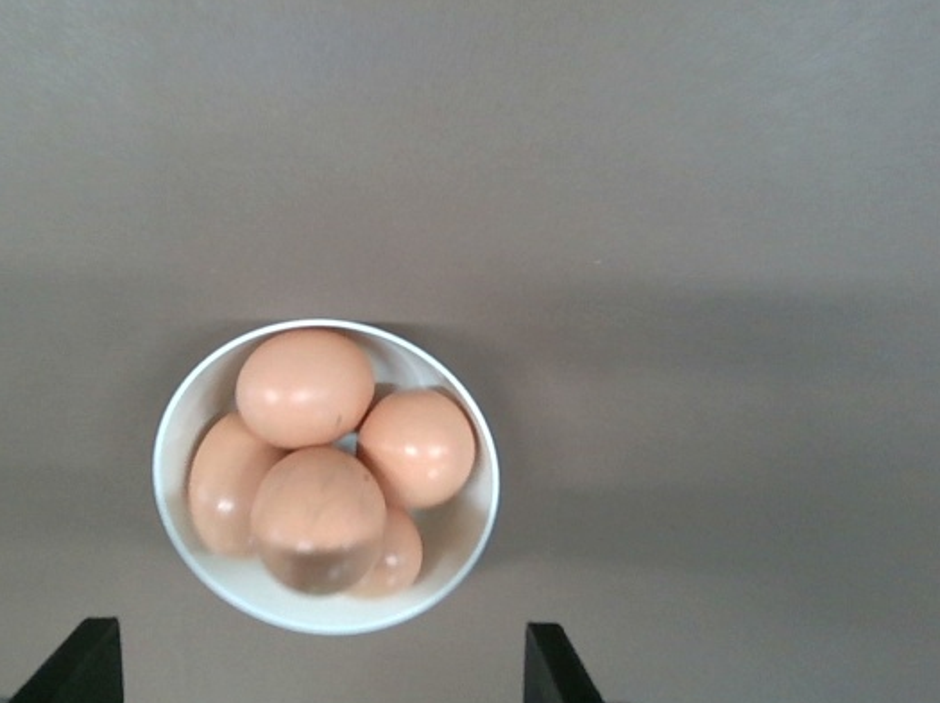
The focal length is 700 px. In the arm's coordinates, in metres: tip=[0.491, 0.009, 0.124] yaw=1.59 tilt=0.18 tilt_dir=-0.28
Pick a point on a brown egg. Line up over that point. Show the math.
Brown egg: pixel (321, 508)
Where the gripper would land: (347, 529)
Error right in the image: about -0.008 m
Error up in the image: about 0.006 m
Image right, in the arm's axes = (cos(yaw), sin(yaw)) = (cos(1.59), sin(1.59)) = (-0.019, 1.000)
Image up, in the arm's axes = (-sin(yaw), cos(yaw)) = (-1.000, -0.019)
Move = error right * image right + error up * image up = -0.008 * (-0.019, 1.000) + 0.006 * (-1.000, -0.019) = (-0.006, -0.008) m
Target = tip + move = (0.491, 0.009) + (-0.006, -0.008) = (0.485, 0.001) m
Length of the move = sqrt((-0.006)^2 + (-0.008)^2) = 0.010 m
Already lined up (within 0.02 m)? 0.010 < 0.02, so yes
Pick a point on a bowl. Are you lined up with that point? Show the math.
Bowl: pixel (455, 526)
Where the gripper would land: (347, 529)
Error right in the image: about 0.037 m
Error up in the image: about -0.021 m
Image right, in the arm's axes = (cos(yaw), sin(yaw)) = (cos(1.59), sin(1.59)) = (-0.019, 1.000)
Image up, in the arm's axes = (-sin(yaw), cos(yaw)) = (-1.000, -0.019)
Move = error right * image right + error up * image up = 0.037 * (-0.019, 1.000) + (-0.021) * (-1.000, -0.019) = (0.020, 0.037) m
Target = tip + move = (0.491, 0.009) + (0.020, 0.037) = (0.511, 0.046) m
Length of the move = sqrt(0.020^2 + 0.037^2) = 0.042 m
Lined up (within 0.02 m)? 0.042 >= 0.02, so no
